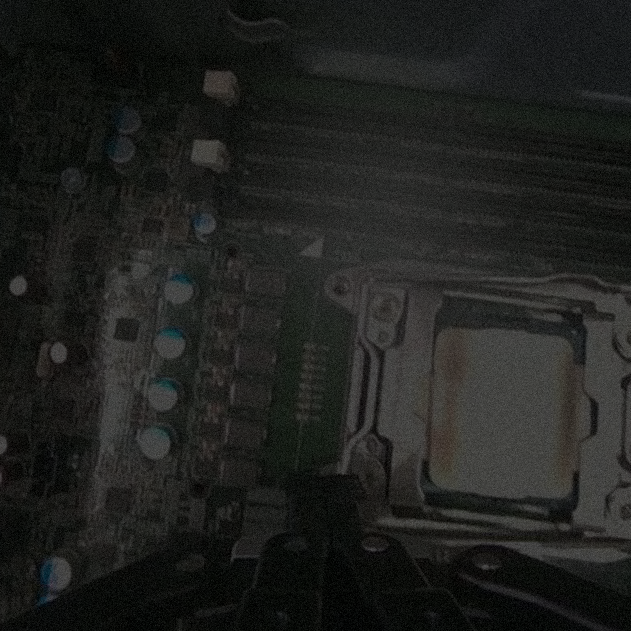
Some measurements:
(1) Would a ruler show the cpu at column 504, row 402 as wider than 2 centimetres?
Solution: Yes
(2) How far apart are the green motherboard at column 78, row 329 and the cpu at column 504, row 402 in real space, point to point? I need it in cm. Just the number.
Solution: 12
